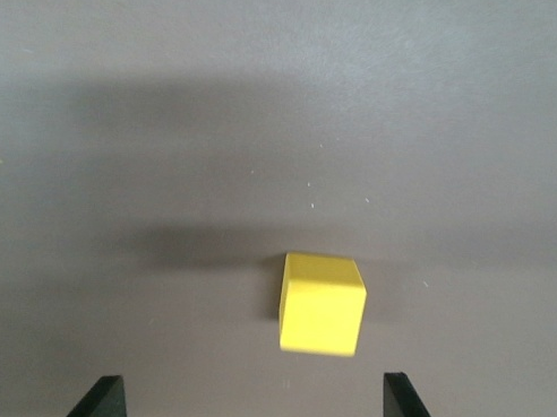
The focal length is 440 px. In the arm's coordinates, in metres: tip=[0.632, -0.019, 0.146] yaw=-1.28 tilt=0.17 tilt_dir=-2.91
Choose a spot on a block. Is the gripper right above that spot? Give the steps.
Block: pixel (324, 292)
Where the gripper would land: (267, 246)
Error right in the image ≈ 0.036 m
Error up in the image ≈ -0.013 m
Image right, in the arm's axes = (cos(yaw), sin(yaw)) = (cos(-1.28), sin(-1.28)) = (0.287, -0.958)
Image up, in the arm's axes = (-sin(yaw), cos(yaw)) = (0.958, 0.287)
Move = error right × image right + error up × image up = 0.036 × (0.287, -0.958) + (-0.013) × (0.958, 0.287) = (-0.002, -0.038) m
Target = tip + move = (0.632, -0.019) + (-0.002, -0.038) = (0.630, -0.057) m
Distance to move = √((-0.002)² + (-0.038)²) = 0.038 m
Lined up (within 0.02 m)? 0.038 ≥ 0.02, so no
